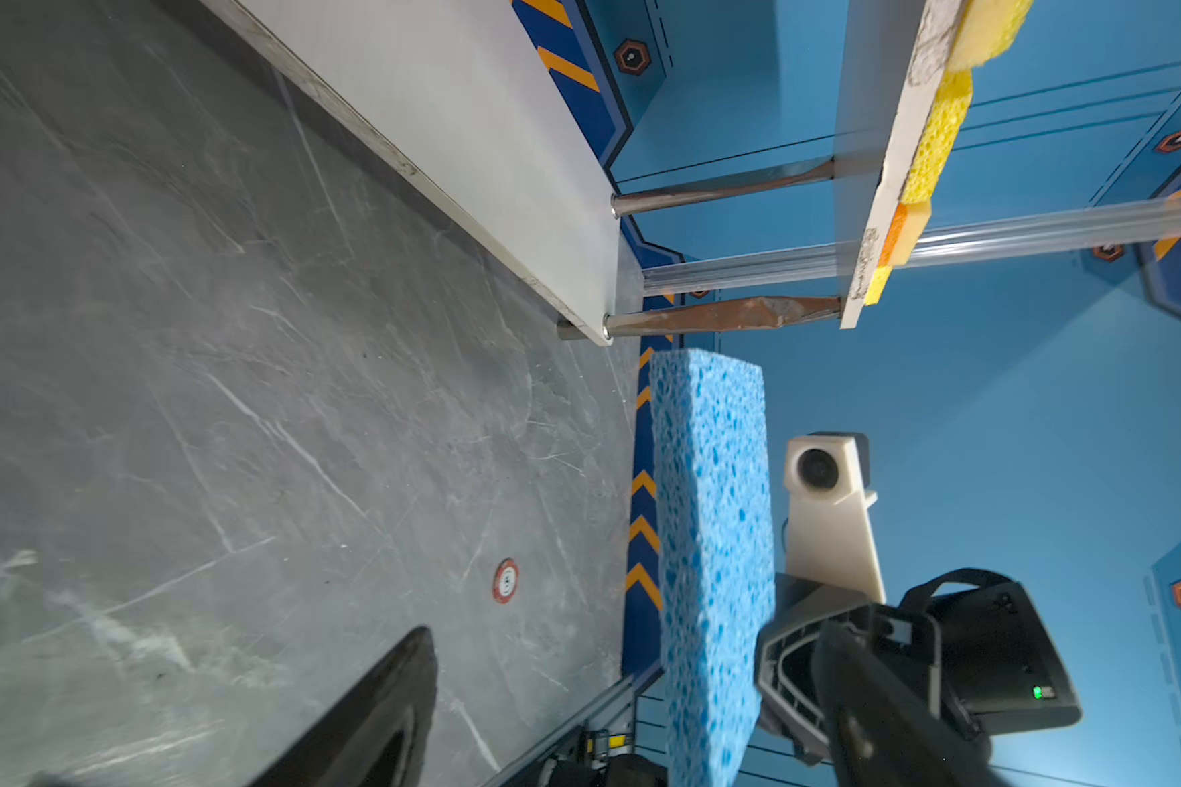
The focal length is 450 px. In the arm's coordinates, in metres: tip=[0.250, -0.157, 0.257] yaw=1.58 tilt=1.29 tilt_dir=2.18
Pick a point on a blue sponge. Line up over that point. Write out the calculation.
Blue sponge: at (707, 389)
Spot straight below the gripper: (15, 563)
Gap right in the picture ≈ 0.041 m
Gap up in the picture ≈ 0.056 m
Picture right, in the arm's axes = (cos(yaw), sin(yaw)) = (cos(1.58), sin(1.58)) = (-0.009, 1.000)
Picture up, in the arm's axes = (-sin(yaw), cos(yaw)) = (-1.000, -0.009)
Move = gap right × picture right + gap up × picture up = 0.041 × (-0.009, 1.000) + 0.056 × (-1.000, -0.009) = (-0.056, 0.040) m
Goal = tip + move = (0.250, -0.157) + (-0.056, 0.040) = (0.194, -0.117) m
Distance to move = √((-0.056)² + 0.040²) = 0.069 m
Lined up before the move (within 0.02 m)? 0.069 ≥ 0.02, so no
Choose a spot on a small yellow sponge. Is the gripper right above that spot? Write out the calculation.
Small yellow sponge: at (953, 98)
Spot straight below the gripper: (15, 563)
Gap right in the picture ≈ 0.140 m
Gap up in the picture ≈ 0.191 m
Picture right, in the arm's axes = (cos(yaw), sin(yaw)) = (cos(1.58), sin(1.58)) = (-0.009, 1.000)
Picture up, in the arm's axes = (-sin(yaw), cos(yaw)) = (-1.000, -0.009)
Move = gap right × picture right + gap up × picture up = 0.140 × (-0.009, 1.000) + 0.191 × (-1.000, -0.009) = (-0.192, 0.138) m
Goal = tip + move = (0.250, -0.157) + (-0.192, 0.138) = (0.058, -0.019) m
Distance to move = √((-0.192)² + 0.138²) = 0.236 m
Lined up (within 0.02 m)? 0.236 ≥ 0.02, so no
